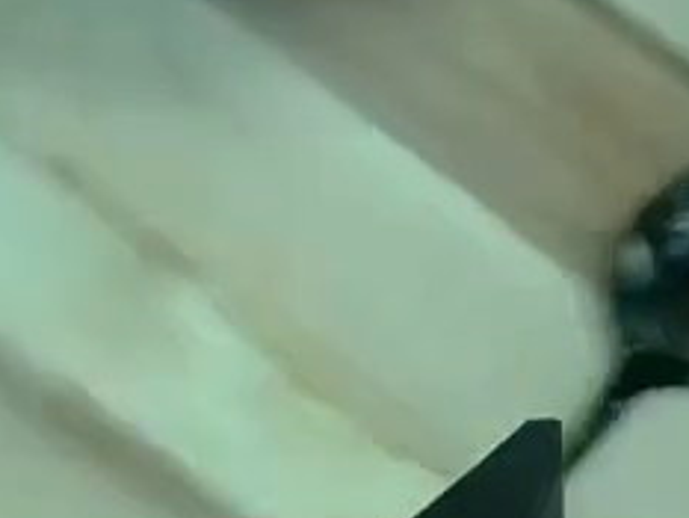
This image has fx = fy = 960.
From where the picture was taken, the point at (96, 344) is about 22.2 cm away.
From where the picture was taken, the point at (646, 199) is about 16.7 cm away.
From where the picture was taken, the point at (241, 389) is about 21.1 cm away.
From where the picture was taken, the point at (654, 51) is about 15.9 cm away.
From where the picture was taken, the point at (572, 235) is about 17.4 cm away.
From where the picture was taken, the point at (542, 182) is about 17.3 cm away.
